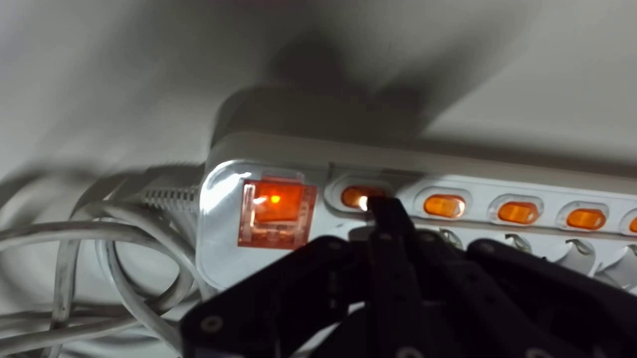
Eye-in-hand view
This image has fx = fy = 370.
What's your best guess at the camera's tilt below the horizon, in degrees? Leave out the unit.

64

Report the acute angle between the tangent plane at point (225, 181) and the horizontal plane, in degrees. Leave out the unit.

3

